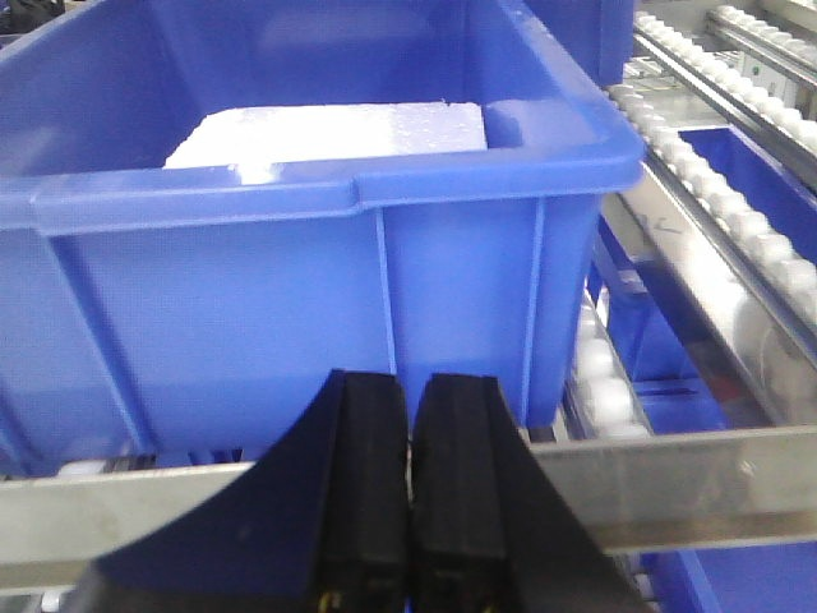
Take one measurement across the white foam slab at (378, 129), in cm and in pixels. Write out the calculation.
Physical size ≈ 24.1 cm
Endpoints: (188, 139), (481, 124)
Size in pixels = √((481 − 188)² + (139 − 124)²) = 293 px
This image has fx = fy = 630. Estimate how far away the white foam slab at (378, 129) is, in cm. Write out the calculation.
Depth = focal length × physical size ÷ size in pixels = 630 × 24.1 ÷ 293 = 51.8 cm
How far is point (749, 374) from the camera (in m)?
0.35
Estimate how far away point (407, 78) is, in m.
0.67
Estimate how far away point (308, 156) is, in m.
0.47
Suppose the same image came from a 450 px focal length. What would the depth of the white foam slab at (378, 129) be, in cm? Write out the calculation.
Depth = focal length × physical size ÷ size in pixels = 450 × 24.1 ÷ 293 = 37.0 cm
